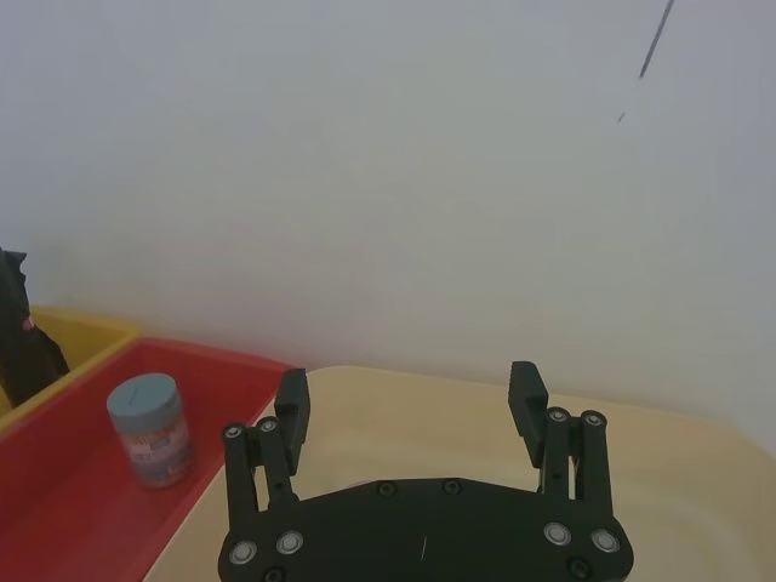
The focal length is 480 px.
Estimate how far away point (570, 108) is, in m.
0.303
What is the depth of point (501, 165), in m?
0.330
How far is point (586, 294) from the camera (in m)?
0.353
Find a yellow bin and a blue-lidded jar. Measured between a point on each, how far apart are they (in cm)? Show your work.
Yellow bin: pixel (87, 338), depth: about 48.2 cm
Blue-lidded jar: pixel (143, 405), depth: about 34.8 cm
Difference across the image: about 13.2 cm
Depth difference = 48.2 - 34.8 = 13.4 cm
Straight-line distance = sqrt(difference across the image^2 + depth difference^2) = sqrt(13.2^2 + 13.4^2) = 18.8 cm
